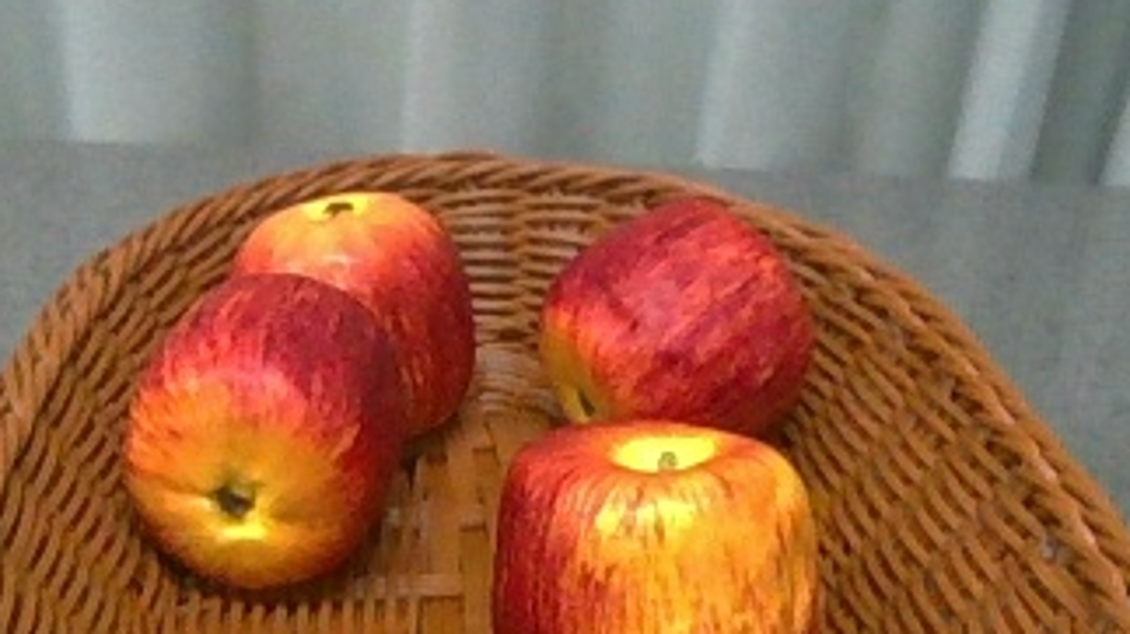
- The yellow-streaked apple seen at (267, 408) width? Answer in metres. Digits only.
= 0.063
